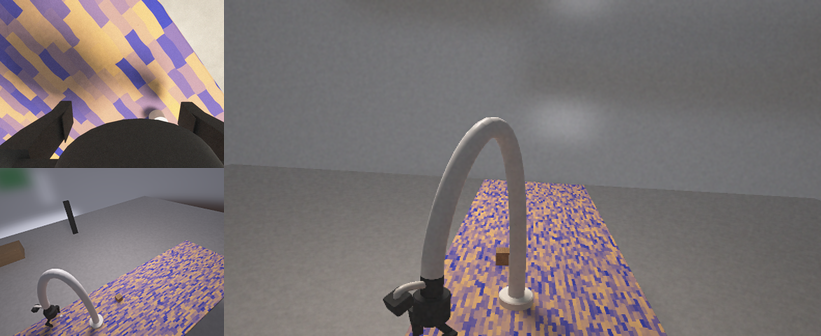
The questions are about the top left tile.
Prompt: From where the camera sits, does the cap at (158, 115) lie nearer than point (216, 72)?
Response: yes

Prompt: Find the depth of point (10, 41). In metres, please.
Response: around 0.147 m

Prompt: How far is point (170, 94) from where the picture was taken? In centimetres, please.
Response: around 16.1 cm

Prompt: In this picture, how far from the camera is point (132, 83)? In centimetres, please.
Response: around 15.7 cm

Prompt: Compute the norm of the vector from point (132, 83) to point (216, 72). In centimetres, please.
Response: around 107.5 cm

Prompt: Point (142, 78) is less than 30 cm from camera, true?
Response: yes

